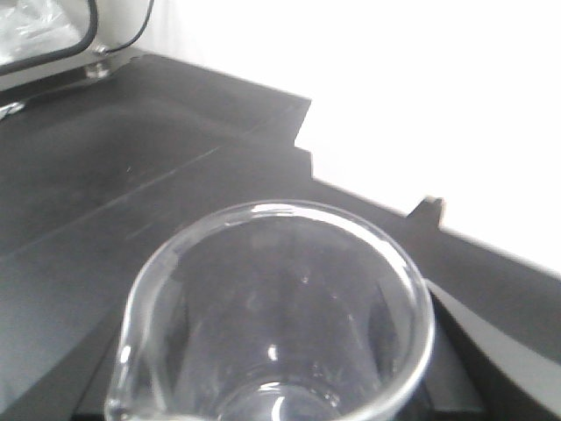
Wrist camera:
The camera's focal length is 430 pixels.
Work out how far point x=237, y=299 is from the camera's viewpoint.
approx. 11.6 centimeters
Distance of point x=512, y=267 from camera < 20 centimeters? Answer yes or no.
no
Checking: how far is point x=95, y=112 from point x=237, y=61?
approx. 28.2 centimeters
